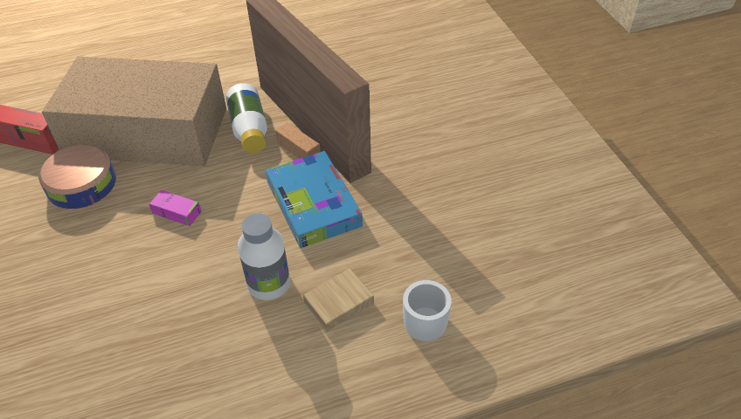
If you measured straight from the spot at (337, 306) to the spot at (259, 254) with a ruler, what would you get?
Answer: Approximately 4 inches.
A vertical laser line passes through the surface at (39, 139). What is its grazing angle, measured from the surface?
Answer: Approximately 0 degrees.
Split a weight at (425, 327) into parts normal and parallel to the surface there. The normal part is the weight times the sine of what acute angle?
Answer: Approximately 1 degree.
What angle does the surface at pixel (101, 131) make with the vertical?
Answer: Approximately 0 degrees.
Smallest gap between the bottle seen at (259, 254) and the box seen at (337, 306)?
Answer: Approximately 1 inch.
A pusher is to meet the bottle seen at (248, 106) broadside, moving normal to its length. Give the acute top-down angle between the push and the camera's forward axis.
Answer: Approximately 74 degrees.
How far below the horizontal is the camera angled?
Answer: Approximately 48 degrees.
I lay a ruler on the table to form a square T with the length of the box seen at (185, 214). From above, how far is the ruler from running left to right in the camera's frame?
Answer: Approximately 66 degrees.
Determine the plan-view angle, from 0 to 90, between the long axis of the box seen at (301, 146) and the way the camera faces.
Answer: Approximately 45 degrees.
